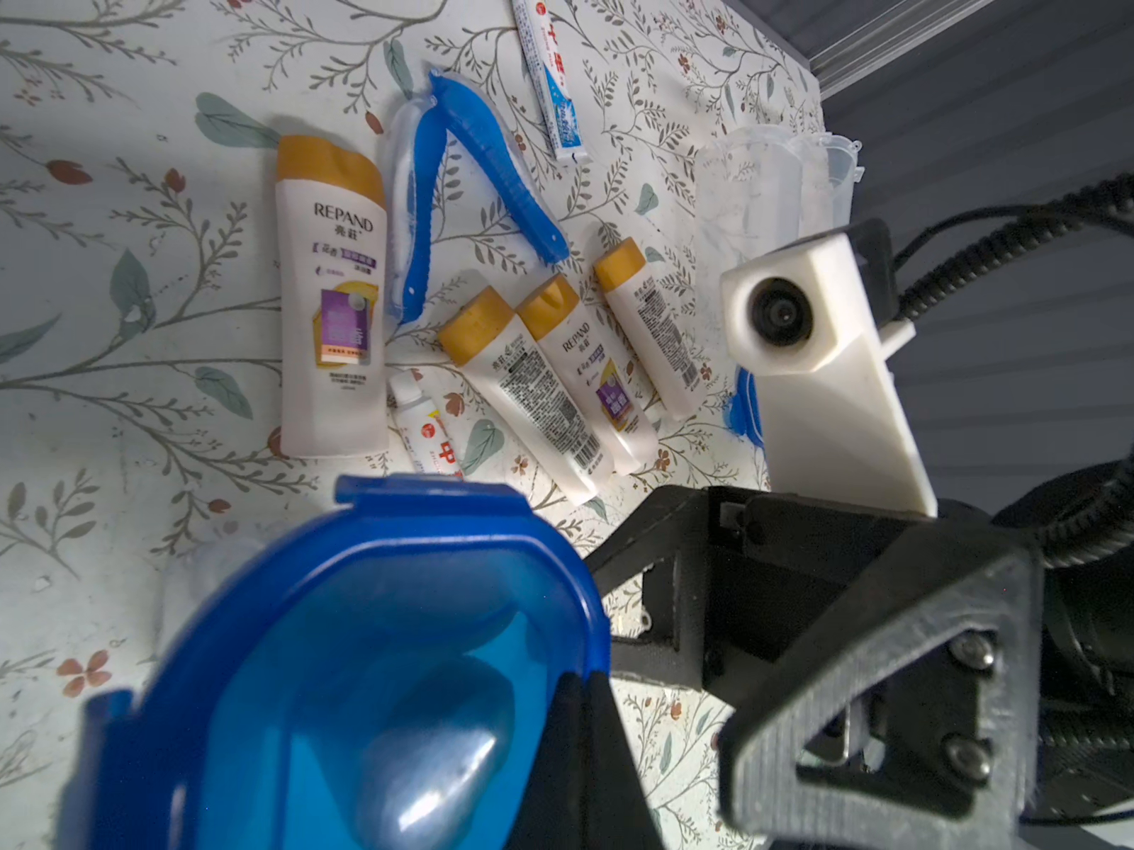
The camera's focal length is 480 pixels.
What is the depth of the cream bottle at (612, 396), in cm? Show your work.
Physical size: about 12.1 cm
Opposite edges: (543, 285), (652, 460)
Size in pixels = sqrt((652 - 543)^2 + (460 - 285)^2) = 206 px
Distance = focal length * physical size / size in pixels = 480 * 12.1 / 206 = 28.2 cm
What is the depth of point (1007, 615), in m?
0.09
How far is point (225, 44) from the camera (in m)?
0.19
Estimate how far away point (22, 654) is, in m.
0.14
